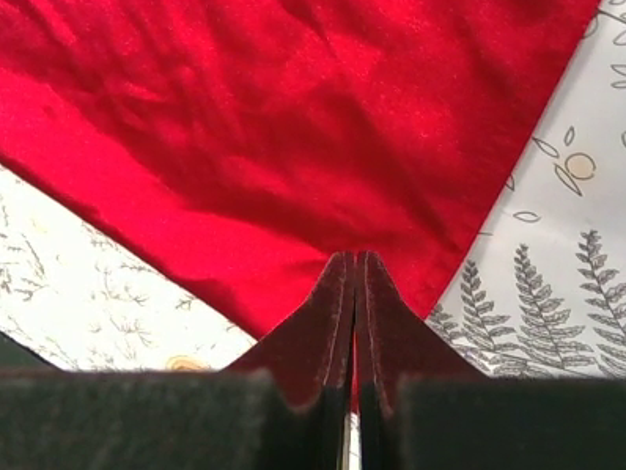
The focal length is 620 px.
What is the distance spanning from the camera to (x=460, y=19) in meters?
0.143

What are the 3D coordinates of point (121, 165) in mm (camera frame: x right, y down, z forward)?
(-73, -27, 242)

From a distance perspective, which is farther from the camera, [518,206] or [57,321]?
[57,321]

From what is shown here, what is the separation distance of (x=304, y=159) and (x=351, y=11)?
0.051 meters

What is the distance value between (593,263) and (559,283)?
1.2 cm

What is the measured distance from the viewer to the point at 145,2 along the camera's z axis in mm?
192

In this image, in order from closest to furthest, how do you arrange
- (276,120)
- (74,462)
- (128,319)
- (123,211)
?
(74,462) < (276,120) < (123,211) < (128,319)

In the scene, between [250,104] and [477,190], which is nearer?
[477,190]

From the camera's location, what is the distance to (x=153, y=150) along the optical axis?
0.745ft

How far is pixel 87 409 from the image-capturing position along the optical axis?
0.115ft

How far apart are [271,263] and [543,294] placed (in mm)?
97

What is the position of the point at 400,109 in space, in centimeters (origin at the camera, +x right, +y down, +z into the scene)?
(2.4, -3.4, 16.5)

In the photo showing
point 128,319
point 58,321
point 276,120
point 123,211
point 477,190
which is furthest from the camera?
point 58,321

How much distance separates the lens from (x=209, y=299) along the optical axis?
26.0cm

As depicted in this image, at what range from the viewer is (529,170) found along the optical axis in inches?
6.16

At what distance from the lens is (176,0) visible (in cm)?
18.5

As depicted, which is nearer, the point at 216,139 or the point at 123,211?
the point at 216,139

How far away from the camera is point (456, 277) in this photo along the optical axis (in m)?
0.189

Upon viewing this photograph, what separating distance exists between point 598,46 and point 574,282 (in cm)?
6.7

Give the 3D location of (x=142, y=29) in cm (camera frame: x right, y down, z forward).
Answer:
(-5.5, -6.6, 19.9)

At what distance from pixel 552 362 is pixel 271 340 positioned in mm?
125

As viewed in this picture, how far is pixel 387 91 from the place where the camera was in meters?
0.164

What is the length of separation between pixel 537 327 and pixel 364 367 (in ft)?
0.381
